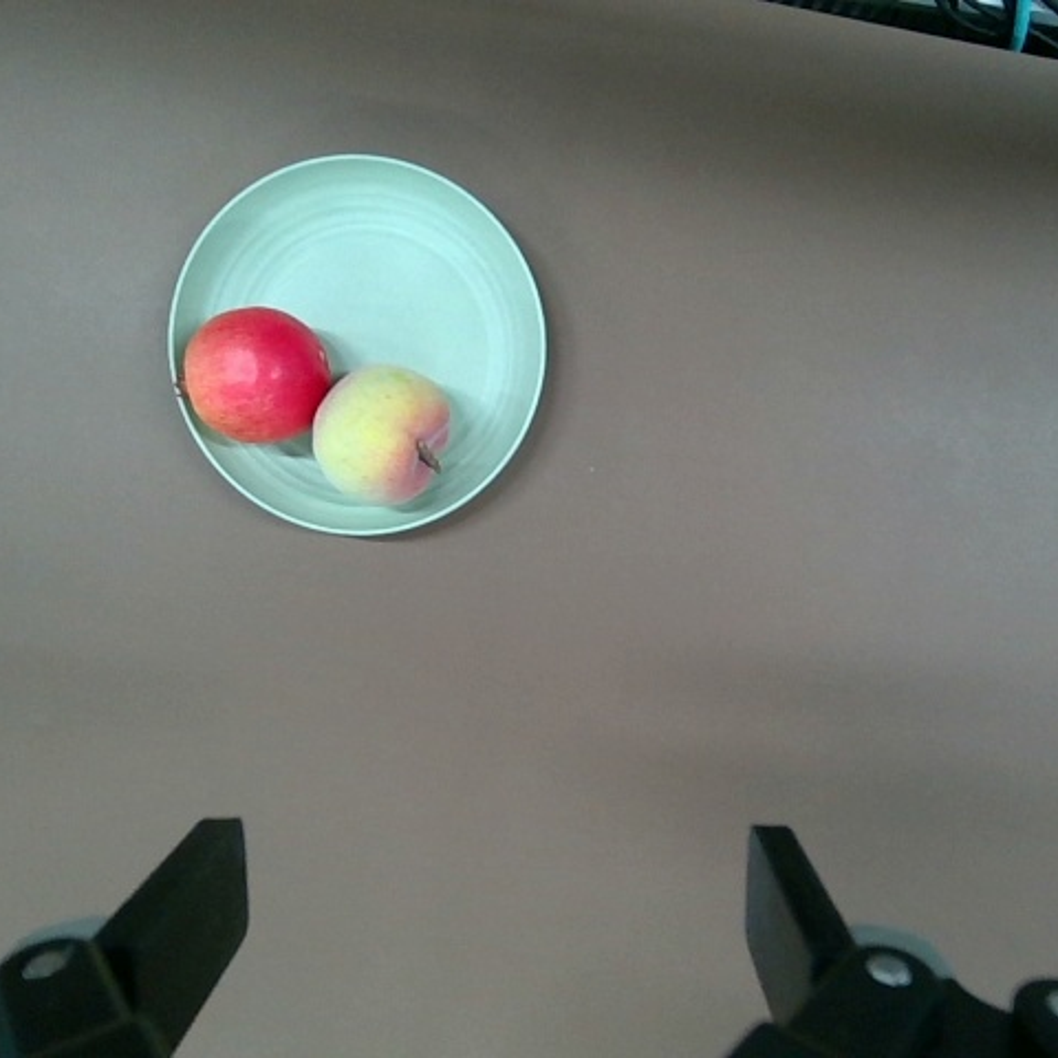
- In photo terms, if a rope tied to the red fruit at (256, 375) is pulled rightwards, does the red fruit at (256, 375) move away from the centre or toward the centre?
- Toward the centre.
- For someone facing the lens head-on, which arm, left or right, could reach the red fruit at (256, 375) without crossing their body?
- Right.
